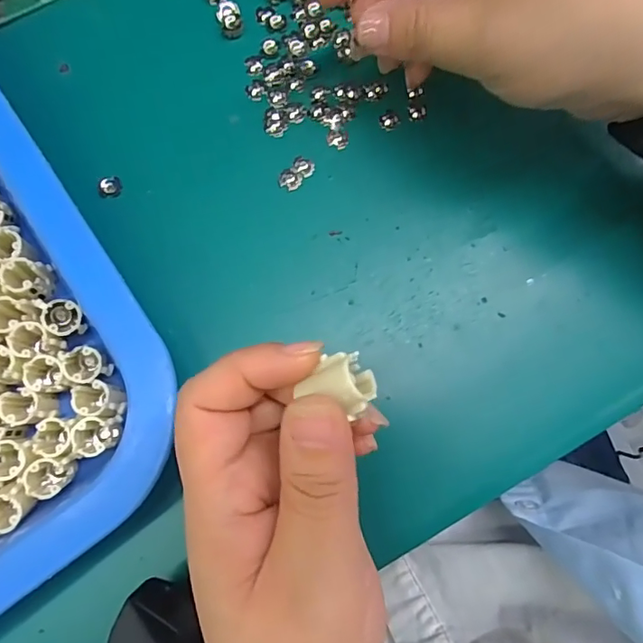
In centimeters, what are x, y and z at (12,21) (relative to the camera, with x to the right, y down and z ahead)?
(-15.2, -14.8, 25.0)

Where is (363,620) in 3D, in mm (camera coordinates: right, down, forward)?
(11, 82, 139)

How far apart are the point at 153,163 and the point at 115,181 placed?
0.019 m

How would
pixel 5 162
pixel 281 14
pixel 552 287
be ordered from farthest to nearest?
pixel 281 14, pixel 552 287, pixel 5 162

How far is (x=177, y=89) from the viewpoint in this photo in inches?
9.66

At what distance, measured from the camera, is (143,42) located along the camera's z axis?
0.249 meters

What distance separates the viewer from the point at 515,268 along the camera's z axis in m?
0.229

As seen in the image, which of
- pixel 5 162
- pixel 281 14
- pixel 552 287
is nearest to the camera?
pixel 5 162

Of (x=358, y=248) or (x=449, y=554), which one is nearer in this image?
(x=358, y=248)

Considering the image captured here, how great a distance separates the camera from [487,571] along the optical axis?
0.250 metres

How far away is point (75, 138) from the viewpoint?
0.777 feet

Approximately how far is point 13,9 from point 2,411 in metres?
0.200

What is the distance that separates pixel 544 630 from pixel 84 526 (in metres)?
0.186

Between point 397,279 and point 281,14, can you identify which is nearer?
point 397,279

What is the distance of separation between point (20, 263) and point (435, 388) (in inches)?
7.02

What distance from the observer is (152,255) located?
22.4 centimetres

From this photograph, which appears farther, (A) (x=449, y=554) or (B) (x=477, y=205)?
(A) (x=449, y=554)

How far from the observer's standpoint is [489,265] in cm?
22.9

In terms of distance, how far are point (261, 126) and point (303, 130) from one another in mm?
20

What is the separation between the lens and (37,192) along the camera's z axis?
0.624 ft

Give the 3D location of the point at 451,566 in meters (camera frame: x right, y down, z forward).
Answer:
(0.067, 0.127, 0.262)

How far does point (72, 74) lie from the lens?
24.4 centimetres

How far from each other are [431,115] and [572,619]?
0.231 meters
